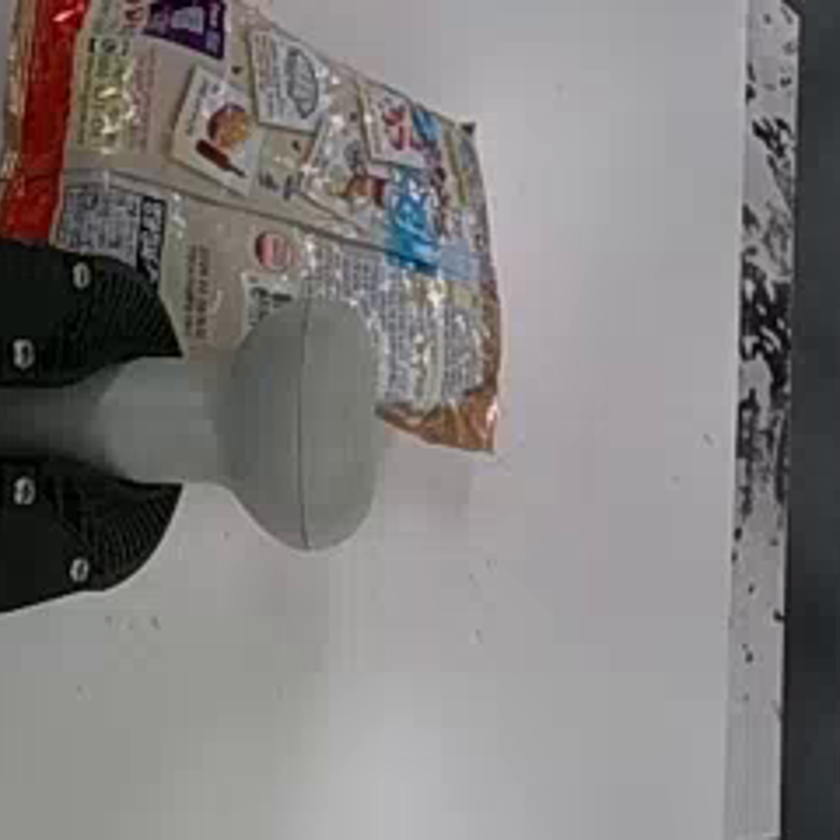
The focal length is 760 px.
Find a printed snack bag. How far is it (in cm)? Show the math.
Position in the image: (215, 159)
Opposite edges: (8, 100), (493, 281)
Size in the image = √((493 - 8)² + (281 - 100)²) = 518 px
Actual size ≈ 20.2 cm
Depth = focal length × actual size / size in the image = 760 × 20.2 / 518 = 29.6 cm
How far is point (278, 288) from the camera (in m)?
0.281
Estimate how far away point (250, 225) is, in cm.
27.6
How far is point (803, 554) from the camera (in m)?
1.952
